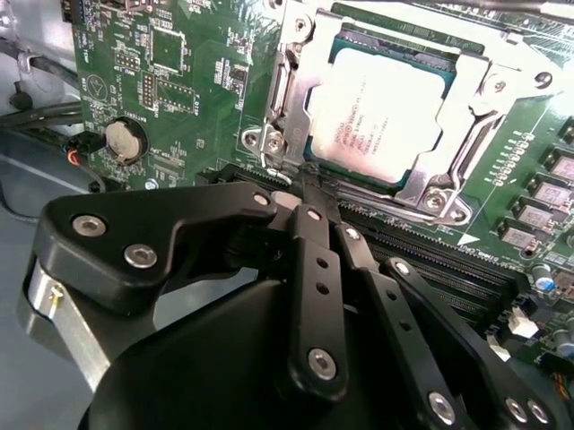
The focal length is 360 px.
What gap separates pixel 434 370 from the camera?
0.072m

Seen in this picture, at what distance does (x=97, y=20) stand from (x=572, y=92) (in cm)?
18.7

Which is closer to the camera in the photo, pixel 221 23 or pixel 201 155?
pixel 221 23

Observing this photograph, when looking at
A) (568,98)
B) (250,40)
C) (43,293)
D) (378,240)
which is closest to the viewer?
(43,293)

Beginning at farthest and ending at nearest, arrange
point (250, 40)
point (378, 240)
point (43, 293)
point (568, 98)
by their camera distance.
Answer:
1. point (378, 240)
2. point (250, 40)
3. point (568, 98)
4. point (43, 293)

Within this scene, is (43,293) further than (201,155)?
No

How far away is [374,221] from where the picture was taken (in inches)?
6.26

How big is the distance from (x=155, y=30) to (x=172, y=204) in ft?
0.329

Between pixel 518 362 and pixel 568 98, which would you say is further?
pixel 518 362

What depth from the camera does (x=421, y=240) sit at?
15.6 cm

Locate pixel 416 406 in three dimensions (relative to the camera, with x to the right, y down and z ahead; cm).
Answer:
(2.3, 3.4, 6.2)

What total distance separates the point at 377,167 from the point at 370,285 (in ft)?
0.197

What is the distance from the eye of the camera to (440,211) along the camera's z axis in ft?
0.468

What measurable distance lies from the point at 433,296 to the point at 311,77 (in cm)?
8.7

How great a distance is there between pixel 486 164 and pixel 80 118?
207 millimetres

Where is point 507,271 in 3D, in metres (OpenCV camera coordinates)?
(0.094, 0.025, 0.149)

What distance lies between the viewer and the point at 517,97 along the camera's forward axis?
0.116 m

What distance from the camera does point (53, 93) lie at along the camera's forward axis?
0.209 m

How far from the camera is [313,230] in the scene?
0.108 metres

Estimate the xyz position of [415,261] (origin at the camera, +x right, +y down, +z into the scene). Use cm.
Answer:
(5.9, 2.2, 16.0)

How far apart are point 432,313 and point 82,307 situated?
0.088 m

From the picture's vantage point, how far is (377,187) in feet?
0.486

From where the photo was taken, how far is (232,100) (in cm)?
15.4
